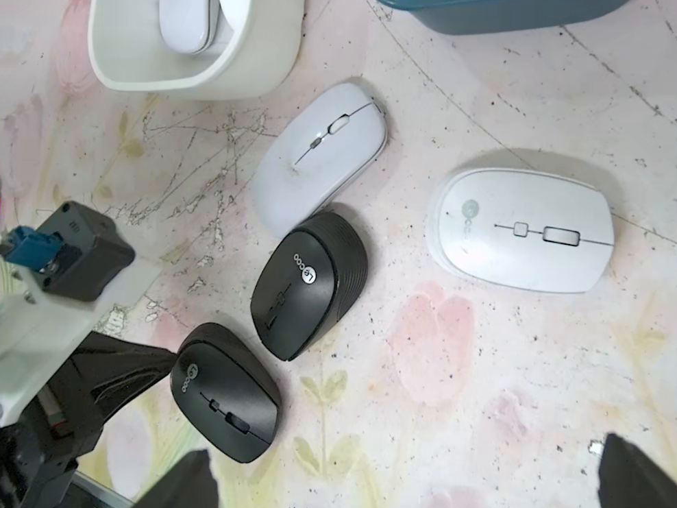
From the camera's view, to catch the slim white mouse at (322, 157) before it topples sideways into the rounder white mouse at (521, 227), put the support on its left or right side? Return JSON.
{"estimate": "right"}
Between the slim white mouse at (322, 157) and the rounder white mouse at (521, 227), which has the smaller pixel column number, counting from the image's left edge: the slim white mouse at (322, 157) or the rounder white mouse at (521, 227)? Return JSON.
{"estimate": "the slim white mouse"}
